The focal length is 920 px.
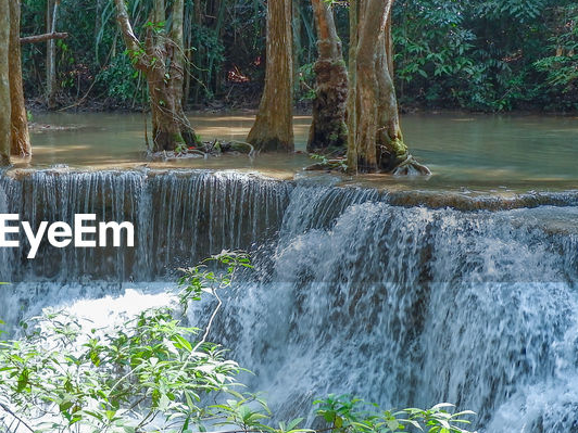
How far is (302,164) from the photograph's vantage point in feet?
32.5

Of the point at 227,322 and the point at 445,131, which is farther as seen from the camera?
the point at 445,131

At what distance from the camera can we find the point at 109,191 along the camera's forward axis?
30.1 ft

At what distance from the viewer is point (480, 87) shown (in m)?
17.5

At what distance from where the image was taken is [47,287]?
9.20 m

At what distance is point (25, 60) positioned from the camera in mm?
19094

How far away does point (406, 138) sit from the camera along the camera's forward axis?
1307cm

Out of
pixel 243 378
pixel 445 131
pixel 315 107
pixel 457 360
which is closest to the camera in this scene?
pixel 457 360

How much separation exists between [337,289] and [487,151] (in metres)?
4.33

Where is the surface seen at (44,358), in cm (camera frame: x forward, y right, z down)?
(275, -75, 44)

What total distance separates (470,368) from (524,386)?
41cm

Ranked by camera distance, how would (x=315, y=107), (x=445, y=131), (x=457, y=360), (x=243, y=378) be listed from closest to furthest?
(x=457, y=360) < (x=243, y=378) < (x=315, y=107) < (x=445, y=131)

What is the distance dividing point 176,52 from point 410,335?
482cm

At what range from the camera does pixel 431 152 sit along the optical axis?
37.0ft

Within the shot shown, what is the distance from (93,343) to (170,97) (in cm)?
796

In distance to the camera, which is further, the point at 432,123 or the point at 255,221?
the point at 432,123

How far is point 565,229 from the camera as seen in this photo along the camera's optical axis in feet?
22.1

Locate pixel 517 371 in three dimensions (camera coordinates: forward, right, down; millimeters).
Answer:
(6411, 1511, 1043)

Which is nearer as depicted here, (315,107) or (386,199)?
(386,199)

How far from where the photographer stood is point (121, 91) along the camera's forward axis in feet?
58.9

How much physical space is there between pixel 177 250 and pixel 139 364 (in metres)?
6.42

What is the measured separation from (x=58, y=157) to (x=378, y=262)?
4761mm

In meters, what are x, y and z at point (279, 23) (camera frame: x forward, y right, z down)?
(10.31, -0.12, -2.14)
